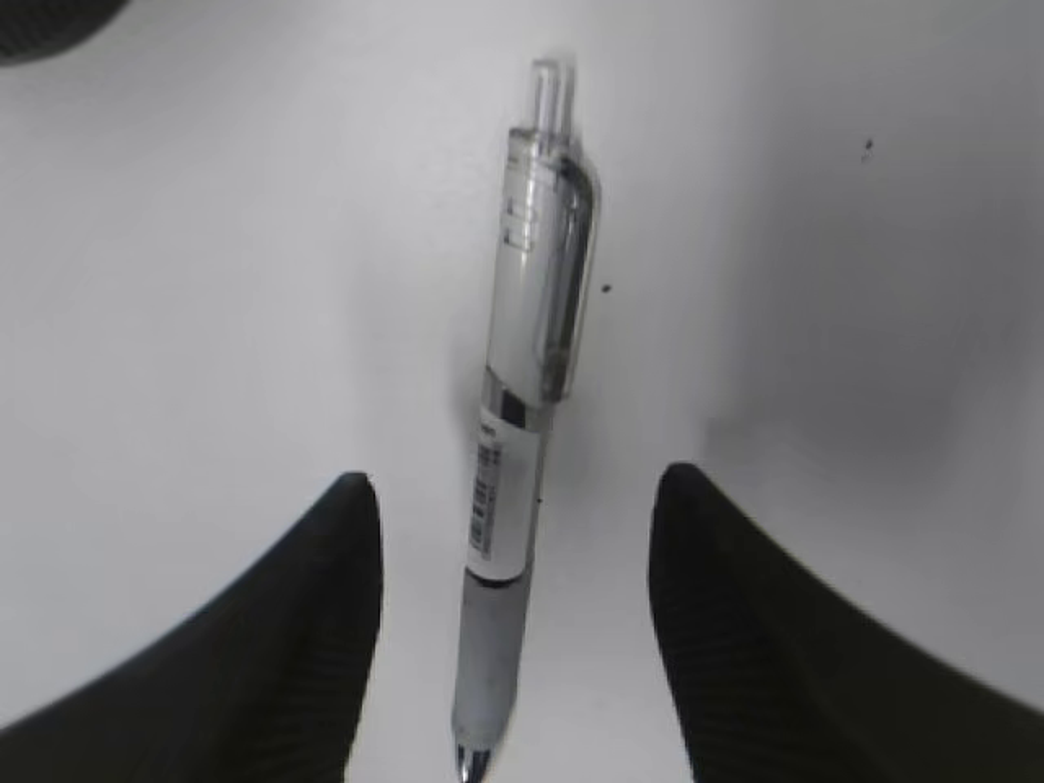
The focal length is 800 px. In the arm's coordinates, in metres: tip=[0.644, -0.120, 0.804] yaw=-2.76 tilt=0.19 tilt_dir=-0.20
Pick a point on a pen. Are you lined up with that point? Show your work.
Pen: pixel (548, 211)
Going straight down, the gripper lands at: (538, 455)
Gap right in the picture ~ 0.001 m
Gap up in the picture ~ 0.044 m
Picture right, in the arm's axes = (cos(yaw), sin(yaw)) = (cos(-2.76), sin(-2.76)) = (-0.928, -0.372)
Picture up, in the arm's axes = (-sin(yaw), cos(yaw)) = (0.372, -0.928)
Move = gap right * picture right + gap up * picture up = 0.001 * (-0.928, -0.372) + 0.044 * (0.372, -0.928) = (0.015, -0.041) m
Goal = tip + move = (0.644, -0.120) + (0.015, -0.041) = (0.659, -0.161) m
Length of the move = sqrt(0.015**2 + (-0.041)**2) = 0.044 m
Lined up (within 0.02 m)? 0.044 >= 0.02, so no
